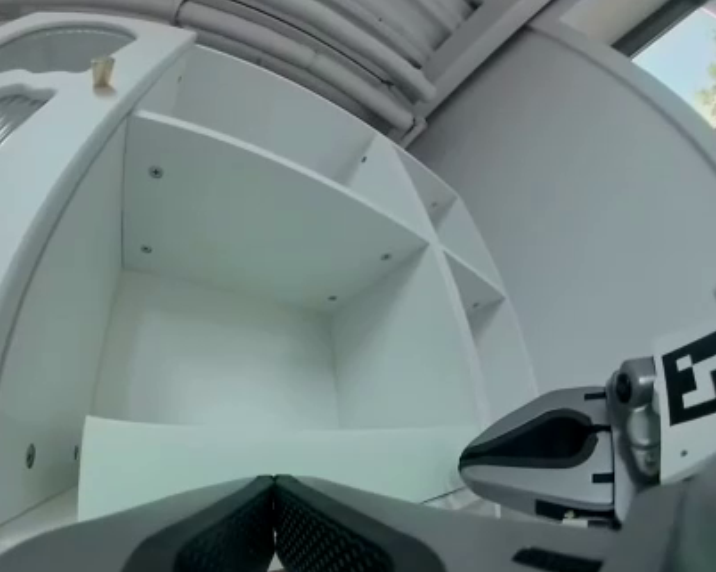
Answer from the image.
1. Give an estimate of the distance between the surface at (x=419, y=180) and the board at (x=237, y=455). Report lengths in m.
0.699
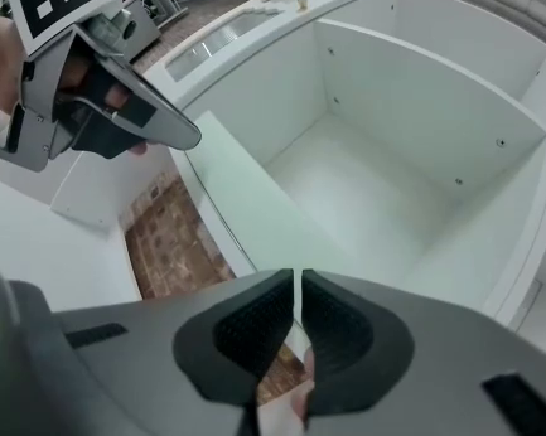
2. Give an estimate of the distance between the surface at (x=232, y=34) and the board at (x=247, y=192). Report lengths in m.
0.350
